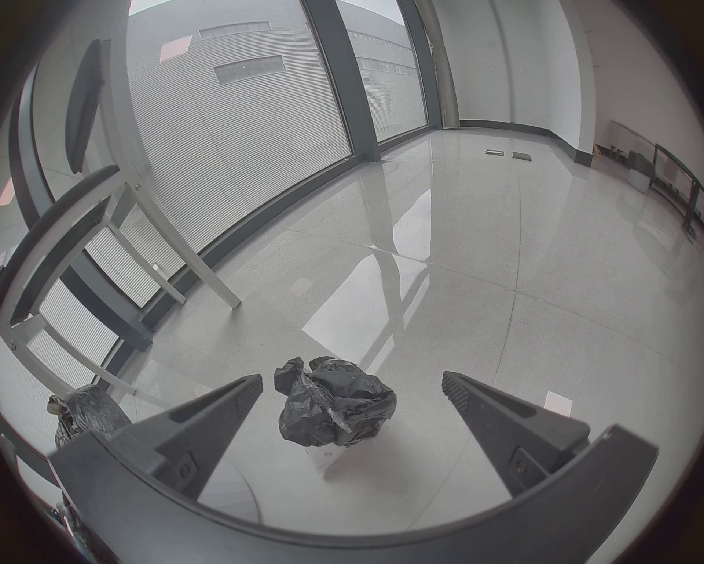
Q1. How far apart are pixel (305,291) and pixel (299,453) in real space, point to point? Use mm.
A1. Close to 317 mm.

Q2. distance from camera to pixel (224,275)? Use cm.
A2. Pixel (224,275) sits about 60.0 cm away.

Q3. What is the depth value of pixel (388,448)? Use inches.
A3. Roughly 7.4 in.

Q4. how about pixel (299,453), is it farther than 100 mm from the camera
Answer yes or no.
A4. Yes.

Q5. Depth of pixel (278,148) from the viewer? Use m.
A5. 0.774 m from the camera.

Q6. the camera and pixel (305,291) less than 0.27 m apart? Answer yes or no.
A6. No.

